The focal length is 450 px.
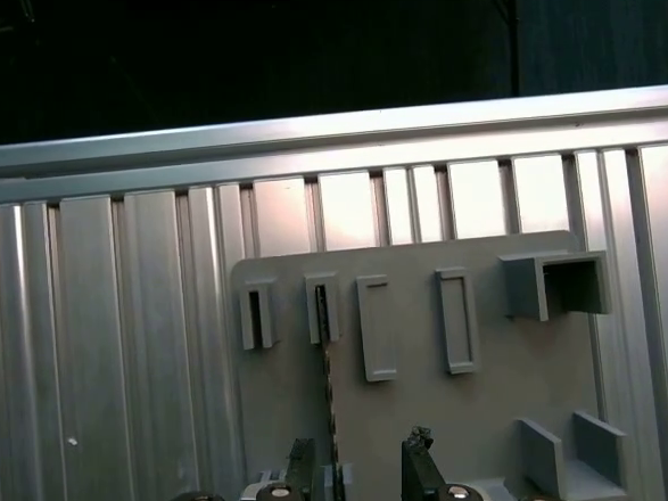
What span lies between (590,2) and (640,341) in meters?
1.212

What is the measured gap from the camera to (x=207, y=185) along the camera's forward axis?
27.2cm

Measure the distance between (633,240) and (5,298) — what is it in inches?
15.01

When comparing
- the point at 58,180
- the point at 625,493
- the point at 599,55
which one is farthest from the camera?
the point at 599,55

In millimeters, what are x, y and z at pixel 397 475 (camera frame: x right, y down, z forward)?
(37, 131, 259)

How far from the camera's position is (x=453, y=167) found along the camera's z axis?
0.276 meters

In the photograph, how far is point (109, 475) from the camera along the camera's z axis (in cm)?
25.9

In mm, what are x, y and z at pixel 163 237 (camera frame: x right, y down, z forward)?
(-103, -8, 269)

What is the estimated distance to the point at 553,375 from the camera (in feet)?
0.864

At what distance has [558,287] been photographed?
0.874ft

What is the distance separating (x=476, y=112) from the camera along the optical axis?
0.910ft

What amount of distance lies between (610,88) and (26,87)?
1454 millimetres

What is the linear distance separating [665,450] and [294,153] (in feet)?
0.944

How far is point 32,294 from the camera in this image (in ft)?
0.866

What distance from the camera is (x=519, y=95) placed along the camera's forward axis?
3.699ft

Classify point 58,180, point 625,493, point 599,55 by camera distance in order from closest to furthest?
1. point 625,493
2. point 58,180
3. point 599,55

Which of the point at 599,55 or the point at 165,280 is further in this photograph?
the point at 599,55

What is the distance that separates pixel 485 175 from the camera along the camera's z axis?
0.905ft

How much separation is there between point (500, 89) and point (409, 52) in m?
0.242

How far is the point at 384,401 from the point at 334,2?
1.138 meters

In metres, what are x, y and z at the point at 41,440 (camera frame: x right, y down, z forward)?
(-0.174, 0.113, 0.259)

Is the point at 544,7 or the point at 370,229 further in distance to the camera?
the point at 544,7
